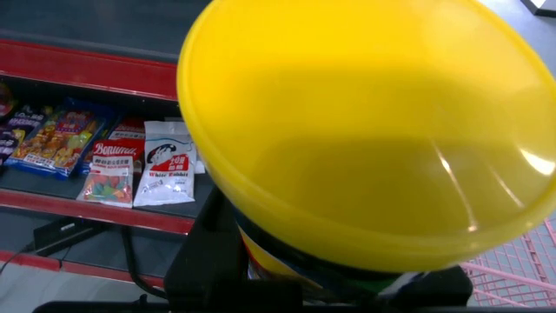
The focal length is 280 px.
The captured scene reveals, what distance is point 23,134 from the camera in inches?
28.89

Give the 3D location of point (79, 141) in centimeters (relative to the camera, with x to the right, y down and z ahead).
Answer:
(-49.0, -4.0, 71.3)

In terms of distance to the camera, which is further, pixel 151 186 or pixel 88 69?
pixel 151 186

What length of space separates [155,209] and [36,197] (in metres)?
0.278

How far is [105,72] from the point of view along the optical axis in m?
0.324

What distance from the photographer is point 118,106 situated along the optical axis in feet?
2.612

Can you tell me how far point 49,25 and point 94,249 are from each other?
87.4 centimetres

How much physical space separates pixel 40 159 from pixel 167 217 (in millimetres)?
337

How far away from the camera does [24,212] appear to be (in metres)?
1.006

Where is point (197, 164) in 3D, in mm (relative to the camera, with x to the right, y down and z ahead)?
(-189, 18, 694)

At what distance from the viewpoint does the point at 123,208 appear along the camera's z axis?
649 mm

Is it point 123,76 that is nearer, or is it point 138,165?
point 123,76

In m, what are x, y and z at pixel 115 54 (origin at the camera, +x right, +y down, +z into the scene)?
(-0.179, -0.116, 0.318)

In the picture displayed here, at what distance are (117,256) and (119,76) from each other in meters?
0.858

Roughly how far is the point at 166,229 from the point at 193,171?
0.147 metres

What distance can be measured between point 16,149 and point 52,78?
0.514m

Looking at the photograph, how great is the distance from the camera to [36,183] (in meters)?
0.665

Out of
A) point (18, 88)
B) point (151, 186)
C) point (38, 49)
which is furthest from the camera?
point (18, 88)

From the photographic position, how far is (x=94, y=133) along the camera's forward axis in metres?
0.730

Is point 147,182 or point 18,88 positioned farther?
point 18,88

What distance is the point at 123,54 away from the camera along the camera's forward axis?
318 millimetres

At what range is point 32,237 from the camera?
966 mm

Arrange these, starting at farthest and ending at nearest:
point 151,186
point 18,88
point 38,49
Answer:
point 18,88 → point 151,186 → point 38,49
